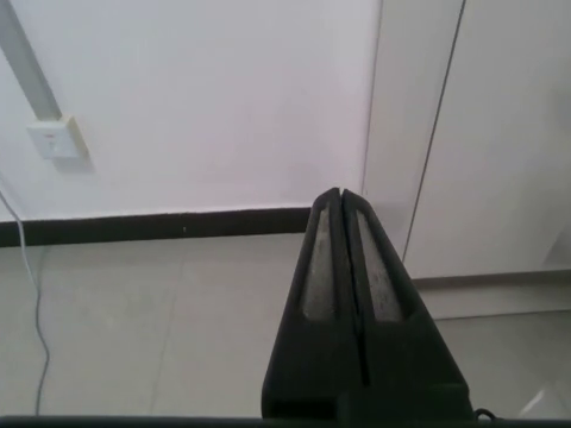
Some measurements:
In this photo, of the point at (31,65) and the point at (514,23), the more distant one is the point at (31,65).
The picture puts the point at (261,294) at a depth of 26in.
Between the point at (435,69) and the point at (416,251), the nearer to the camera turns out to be the point at (435,69).
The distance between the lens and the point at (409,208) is 17in.
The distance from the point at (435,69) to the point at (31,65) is 20in.
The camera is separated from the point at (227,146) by 25in.
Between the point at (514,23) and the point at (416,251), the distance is 11in.
